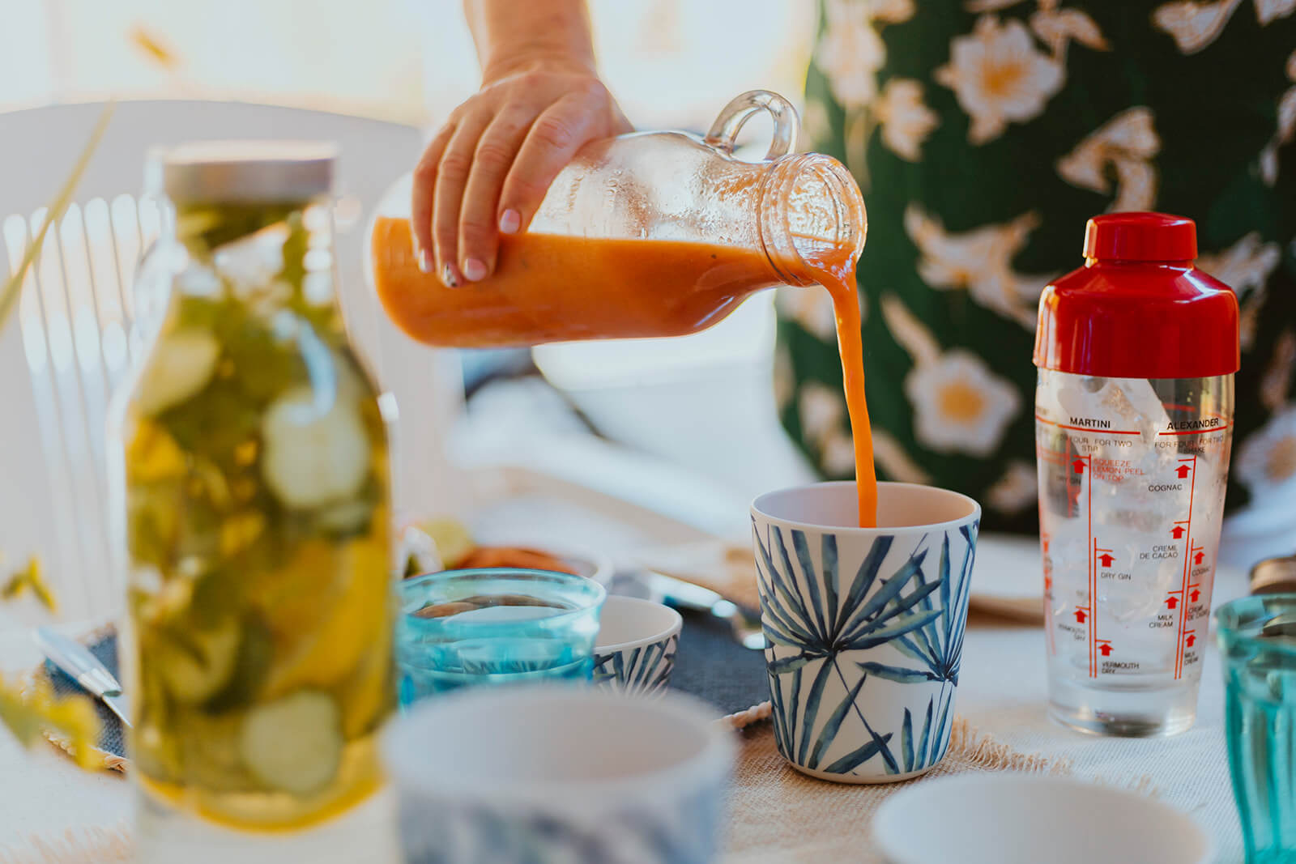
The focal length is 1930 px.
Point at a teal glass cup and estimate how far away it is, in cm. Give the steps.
Pixel: (496, 630)
Opposite edges: (397, 640), (596, 617)
Size in the image = √((596 − 397)² + (640 − 617)²) = 200 px
Actual size ≈ 7.3 cm
Depth = focal length × actual size / size in the image = 1930 × 7.3 / 200 = 70.4 cm
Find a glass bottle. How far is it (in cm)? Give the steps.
Pixel: (641, 239)
Opposite edges: (385, 300), (855, 188)
Size in the image = √((855 − 385)² + (300 − 188)²) = 483 px
Actual size ≈ 22.6 cm
Depth = focal length × actual size / size in the image = 1930 × 22.6 / 483 = 90.3 cm
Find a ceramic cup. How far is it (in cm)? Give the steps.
Pixel: (863, 624)
Opposite edges: (861, 780), (879, 485)
Size in the image = √((879 − 861)² + (780 − 485)²) = 296 px
Actual size ≈ 11.8 cm
Depth = focal length × actual size / size in the image = 1930 × 11.8 / 296 = 76.9 cm
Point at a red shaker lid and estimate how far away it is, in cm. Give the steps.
Pixel: (1138, 306)
Opposite edges: (1040, 306), (1237, 306)
Size in the image = 1237 − 1040 = 197 px
Actual size ≈ 8.2 cm
Depth = focal length × actual size / size in the image = 1930 × 8.2 / 197 = 80.3 cm
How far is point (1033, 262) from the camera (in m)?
1.200
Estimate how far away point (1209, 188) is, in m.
1.135
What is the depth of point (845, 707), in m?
0.771
